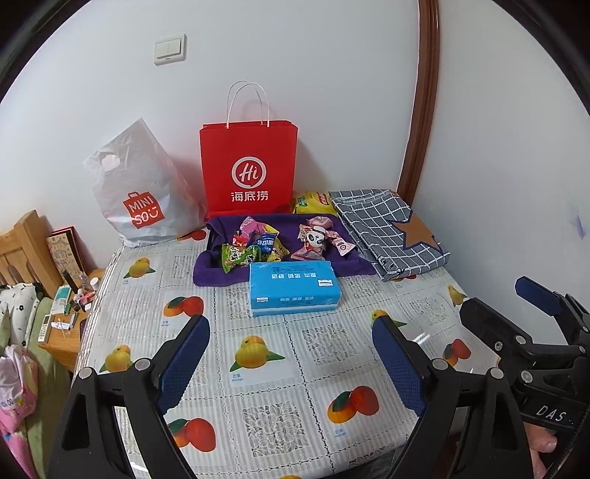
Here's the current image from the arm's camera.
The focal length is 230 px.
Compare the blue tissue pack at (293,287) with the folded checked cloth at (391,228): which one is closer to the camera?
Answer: the blue tissue pack
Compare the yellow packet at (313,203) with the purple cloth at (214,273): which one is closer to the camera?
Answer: the purple cloth
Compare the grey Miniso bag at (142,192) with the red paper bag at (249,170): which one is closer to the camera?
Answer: the grey Miniso bag
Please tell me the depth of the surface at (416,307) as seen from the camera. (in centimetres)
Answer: 42.7 centimetres
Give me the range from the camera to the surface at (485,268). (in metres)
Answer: 0.489 metres
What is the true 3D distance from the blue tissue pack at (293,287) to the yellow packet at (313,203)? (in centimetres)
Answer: 35.1 centimetres
